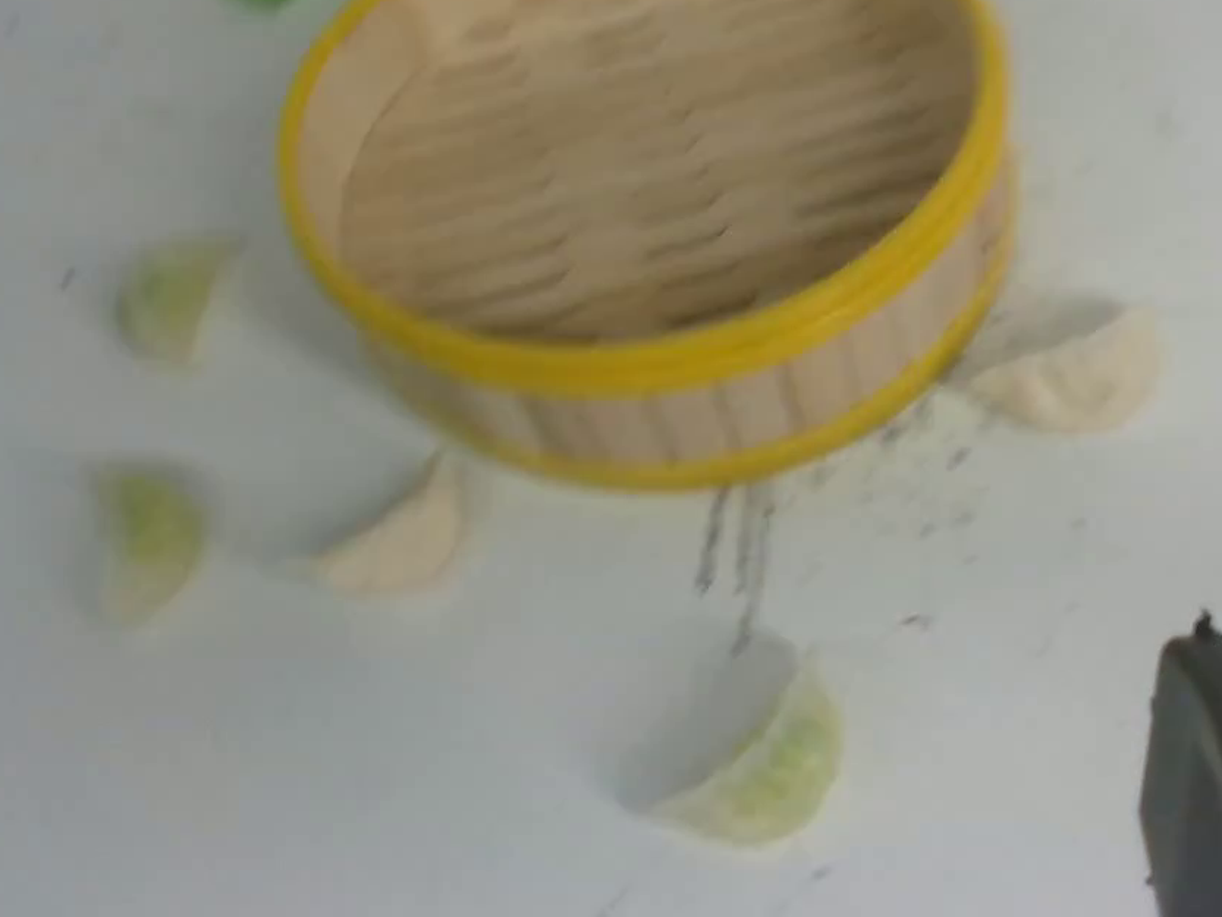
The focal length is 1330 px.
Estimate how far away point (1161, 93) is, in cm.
45.0
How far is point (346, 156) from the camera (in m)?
0.446
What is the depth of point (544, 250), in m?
0.417
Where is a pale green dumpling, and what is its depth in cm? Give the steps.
Position in the image: (760, 797)
Edge pixels: (710, 837), (838, 712)
Span in pixels = √((838 − 710)² + (837 − 712)²) = 179 px
Real span ≈ 4.4 cm
Distance = focal length × real span / span in pixels = 1330 × 4.4 / 179 = 32.7 cm
